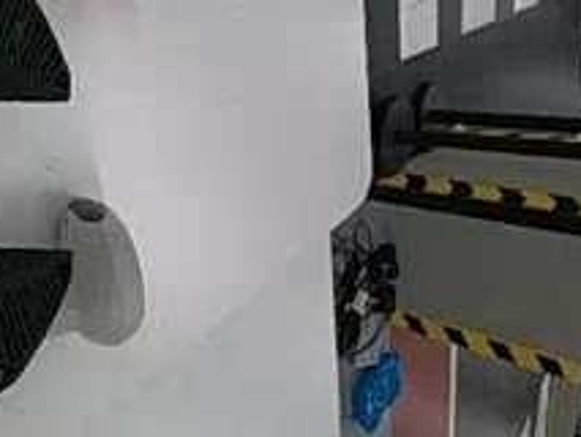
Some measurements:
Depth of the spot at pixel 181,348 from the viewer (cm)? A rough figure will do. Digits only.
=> 45
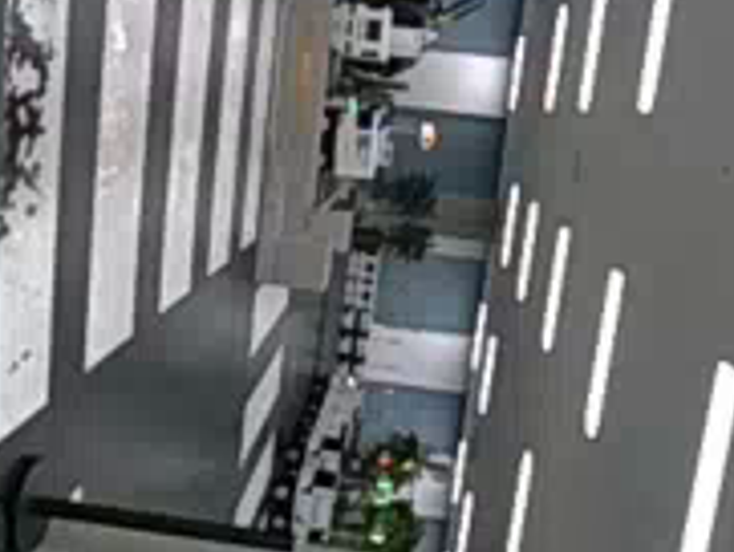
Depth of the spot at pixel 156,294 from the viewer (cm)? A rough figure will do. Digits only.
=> 405
